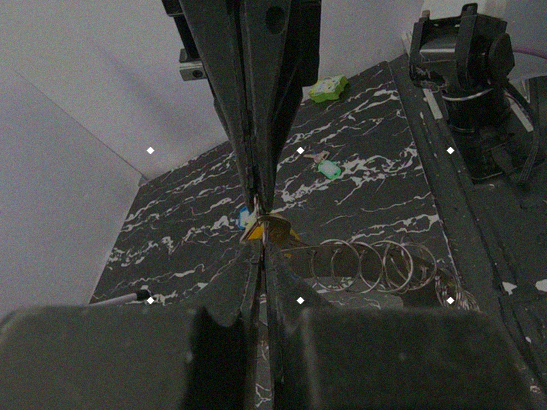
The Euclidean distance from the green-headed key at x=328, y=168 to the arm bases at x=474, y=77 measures 9.3 in.
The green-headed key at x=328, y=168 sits 20.9 in from the camera.
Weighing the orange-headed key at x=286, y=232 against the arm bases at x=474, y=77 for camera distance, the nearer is the orange-headed key.
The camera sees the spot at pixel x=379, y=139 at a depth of 20.1 in.
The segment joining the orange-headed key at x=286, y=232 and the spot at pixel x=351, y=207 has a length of 12.8 in.
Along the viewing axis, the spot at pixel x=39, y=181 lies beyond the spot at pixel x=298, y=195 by 7.0 in.
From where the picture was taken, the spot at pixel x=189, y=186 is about 30.4 in away.
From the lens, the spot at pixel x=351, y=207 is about 18.2 in away.
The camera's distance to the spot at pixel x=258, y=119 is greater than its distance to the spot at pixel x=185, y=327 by 4.1 in.
